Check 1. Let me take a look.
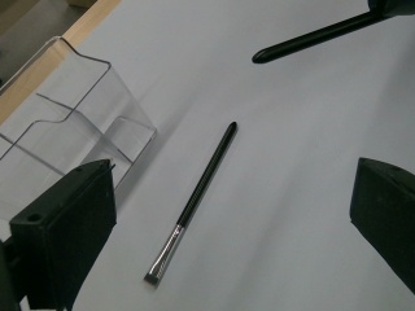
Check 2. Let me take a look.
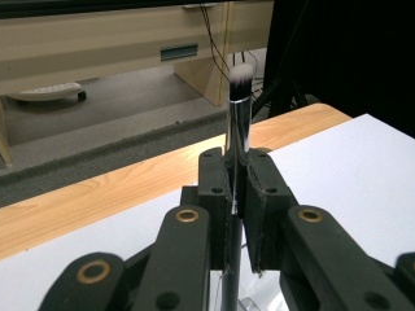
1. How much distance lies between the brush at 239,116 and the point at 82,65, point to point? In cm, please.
130.8
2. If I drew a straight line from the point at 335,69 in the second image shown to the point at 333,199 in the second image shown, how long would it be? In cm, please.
112.9
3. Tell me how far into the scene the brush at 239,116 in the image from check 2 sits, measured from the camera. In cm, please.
8.9
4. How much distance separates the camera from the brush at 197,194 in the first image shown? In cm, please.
22.5
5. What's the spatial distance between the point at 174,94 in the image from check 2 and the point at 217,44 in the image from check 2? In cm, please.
46.3
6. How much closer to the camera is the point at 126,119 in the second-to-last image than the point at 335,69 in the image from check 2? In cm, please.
107.3
